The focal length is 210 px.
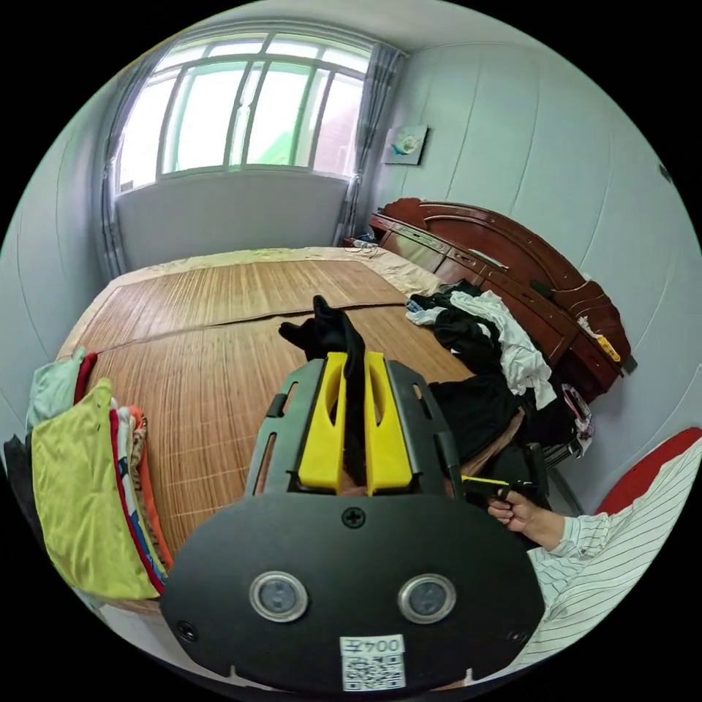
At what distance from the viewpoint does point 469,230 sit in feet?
4.625

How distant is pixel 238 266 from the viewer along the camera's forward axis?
1235 millimetres

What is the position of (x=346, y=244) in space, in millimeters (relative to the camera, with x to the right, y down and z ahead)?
(-104, -1358, 2290)

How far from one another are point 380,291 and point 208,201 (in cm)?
213.1

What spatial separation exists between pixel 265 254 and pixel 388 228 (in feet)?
4.362

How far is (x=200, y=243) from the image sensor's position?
1707 mm

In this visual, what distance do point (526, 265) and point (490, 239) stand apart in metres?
0.367

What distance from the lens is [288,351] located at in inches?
29.23

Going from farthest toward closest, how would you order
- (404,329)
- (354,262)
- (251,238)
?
(251,238), (354,262), (404,329)

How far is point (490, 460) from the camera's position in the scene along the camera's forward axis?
1.928 feet

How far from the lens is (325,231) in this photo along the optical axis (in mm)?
2426

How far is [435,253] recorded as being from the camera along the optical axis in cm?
156.9

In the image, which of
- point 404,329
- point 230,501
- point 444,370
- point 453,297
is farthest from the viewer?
point 453,297

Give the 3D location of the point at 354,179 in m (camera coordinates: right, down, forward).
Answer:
(-0.007, -2.269, 2.069)

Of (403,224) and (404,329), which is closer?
(404,329)

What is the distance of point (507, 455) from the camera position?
558 millimetres

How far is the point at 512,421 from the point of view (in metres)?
0.682

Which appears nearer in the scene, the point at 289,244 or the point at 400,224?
the point at 400,224

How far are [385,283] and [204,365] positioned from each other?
4.098 ft

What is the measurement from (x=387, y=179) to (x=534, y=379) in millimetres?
2715

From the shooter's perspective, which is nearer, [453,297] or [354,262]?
[453,297]

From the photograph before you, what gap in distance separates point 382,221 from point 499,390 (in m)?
2.141

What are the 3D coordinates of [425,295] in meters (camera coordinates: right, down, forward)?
(0.505, -0.432, 1.377)
